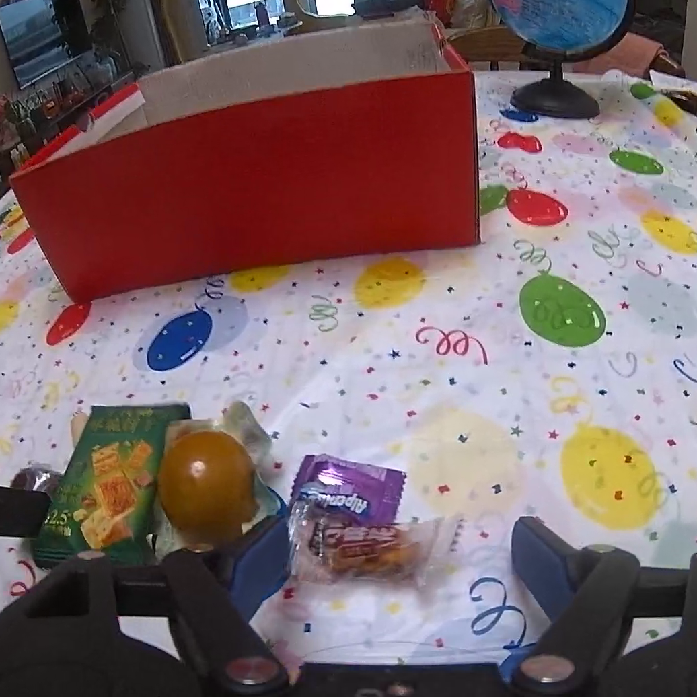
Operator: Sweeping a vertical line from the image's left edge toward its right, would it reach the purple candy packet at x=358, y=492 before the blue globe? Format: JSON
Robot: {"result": "yes"}
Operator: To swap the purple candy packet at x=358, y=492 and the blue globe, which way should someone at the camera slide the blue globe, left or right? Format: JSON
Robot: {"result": "left"}
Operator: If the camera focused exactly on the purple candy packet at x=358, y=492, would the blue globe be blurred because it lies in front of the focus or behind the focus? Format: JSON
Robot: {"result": "behind the focus"}
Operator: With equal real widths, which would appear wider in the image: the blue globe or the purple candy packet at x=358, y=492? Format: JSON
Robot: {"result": "the purple candy packet"}
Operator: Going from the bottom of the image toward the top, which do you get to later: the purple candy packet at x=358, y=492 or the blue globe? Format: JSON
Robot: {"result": "the blue globe"}
